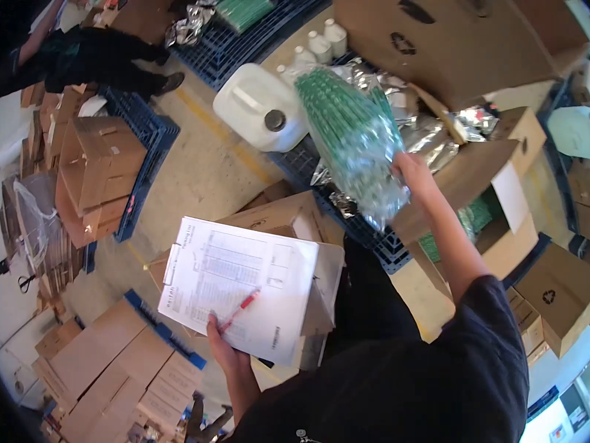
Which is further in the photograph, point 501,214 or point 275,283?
point 501,214

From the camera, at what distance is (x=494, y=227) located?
590 millimetres

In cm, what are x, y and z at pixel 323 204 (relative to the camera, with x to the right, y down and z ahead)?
(13.3, -7.8, 106.6)

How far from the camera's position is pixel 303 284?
0.36m

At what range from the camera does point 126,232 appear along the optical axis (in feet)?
4.77

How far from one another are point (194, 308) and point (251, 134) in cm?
49.9

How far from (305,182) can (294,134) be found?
14.12 inches

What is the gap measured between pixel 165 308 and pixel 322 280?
38.6 cm

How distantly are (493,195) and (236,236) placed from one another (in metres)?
0.86

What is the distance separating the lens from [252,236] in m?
0.41

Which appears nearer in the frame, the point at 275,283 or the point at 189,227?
the point at 275,283

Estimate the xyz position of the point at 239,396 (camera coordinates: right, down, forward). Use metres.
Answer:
(-0.106, 0.306, 0.305)

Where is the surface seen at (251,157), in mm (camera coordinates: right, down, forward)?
(-242, -354, 1208)

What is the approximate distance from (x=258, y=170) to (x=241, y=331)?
976 millimetres

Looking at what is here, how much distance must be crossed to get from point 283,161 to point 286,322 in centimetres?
86.8

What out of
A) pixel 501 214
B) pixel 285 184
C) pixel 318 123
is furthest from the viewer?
pixel 285 184

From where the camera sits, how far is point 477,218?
0.64 metres

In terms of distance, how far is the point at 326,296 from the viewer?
57.0cm

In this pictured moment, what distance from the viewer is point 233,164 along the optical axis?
1251 mm

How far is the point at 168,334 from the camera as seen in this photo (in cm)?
175.7

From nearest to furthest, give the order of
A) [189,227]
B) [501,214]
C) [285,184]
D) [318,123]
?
[318,123], [189,227], [501,214], [285,184]

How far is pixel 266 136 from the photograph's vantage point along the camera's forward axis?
2.096 feet

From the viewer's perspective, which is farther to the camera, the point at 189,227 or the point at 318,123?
the point at 189,227
